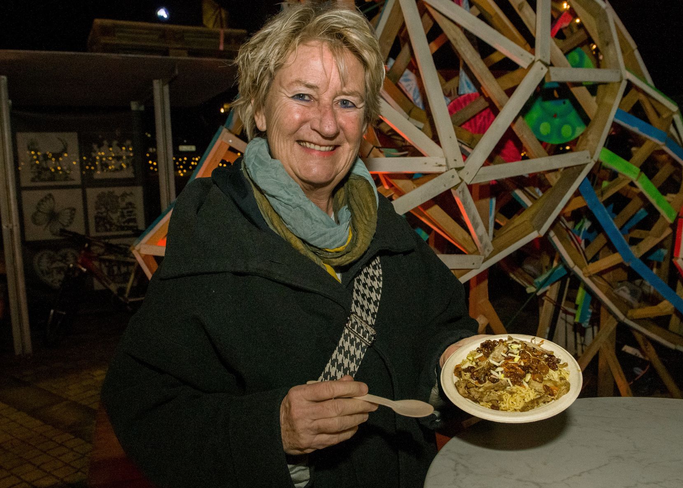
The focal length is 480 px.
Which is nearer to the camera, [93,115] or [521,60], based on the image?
[521,60]

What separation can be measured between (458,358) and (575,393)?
1.28ft

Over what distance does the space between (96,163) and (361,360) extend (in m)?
6.72

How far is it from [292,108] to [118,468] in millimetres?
2444

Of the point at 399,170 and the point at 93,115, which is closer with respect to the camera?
the point at 399,170

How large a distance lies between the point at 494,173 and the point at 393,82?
1.33 meters

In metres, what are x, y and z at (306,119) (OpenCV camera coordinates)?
(-0.13, -0.44, 1.68)

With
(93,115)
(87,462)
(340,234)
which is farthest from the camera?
(93,115)

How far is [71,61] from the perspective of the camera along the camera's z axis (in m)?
4.70

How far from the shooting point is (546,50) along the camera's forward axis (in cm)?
342

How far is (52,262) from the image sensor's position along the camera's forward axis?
22.5 ft

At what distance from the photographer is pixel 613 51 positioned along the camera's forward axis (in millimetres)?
3837

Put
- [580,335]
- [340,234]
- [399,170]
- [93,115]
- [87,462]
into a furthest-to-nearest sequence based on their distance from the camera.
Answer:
[93,115], [580,335], [87,462], [399,170], [340,234]

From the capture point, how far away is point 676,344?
14.5 feet

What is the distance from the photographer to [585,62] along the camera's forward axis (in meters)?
4.06

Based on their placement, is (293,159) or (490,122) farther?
(490,122)

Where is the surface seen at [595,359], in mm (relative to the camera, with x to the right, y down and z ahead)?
(3258, 1479, 6100)

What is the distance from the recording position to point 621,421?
178cm

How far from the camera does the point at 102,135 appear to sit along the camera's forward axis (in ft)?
23.0

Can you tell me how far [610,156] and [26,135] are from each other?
7118 millimetres

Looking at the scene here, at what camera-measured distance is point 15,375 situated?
551 cm

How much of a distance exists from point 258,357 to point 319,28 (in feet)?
3.69

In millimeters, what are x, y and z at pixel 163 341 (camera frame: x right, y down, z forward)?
(-515, 282, 1375)
